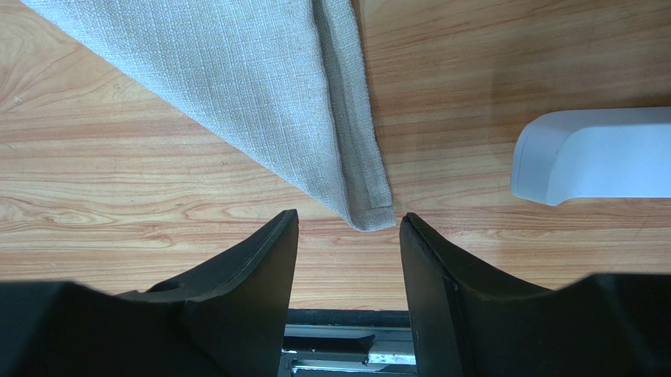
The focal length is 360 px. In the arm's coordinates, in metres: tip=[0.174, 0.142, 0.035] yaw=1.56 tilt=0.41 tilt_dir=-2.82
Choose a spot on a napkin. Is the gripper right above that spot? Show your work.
Napkin: pixel (233, 80)
Spot straight below the gripper: (354, 193)
Error right in the image ~ -0.050 m
Error up in the image ~ 0.053 m
Image right, in the arm's axes = (cos(yaw), sin(yaw)) = (cos(1.56), sin(1.56)) = (0.011, 1.000)
Image up, in the arm's axes = (-sin(yaw), cos(yaw)) = (-1.000, 0.011)
Move = error right * image right + error up * image up = -0.050 * (0.011, 1.000) + 0.053 * (-1.000, 0.011) = (-0.054, -0.049) m
Goal = tip + move = (0.174, 0.142) + (-0.054, -0.049) = (0.120, 0.093) m
Distance to move = sqrt((-0.054)**2 + (-0.049)**2) = 0.073 m
Lined up (within 0.02 m)? 0.073 >= 0.02, so no
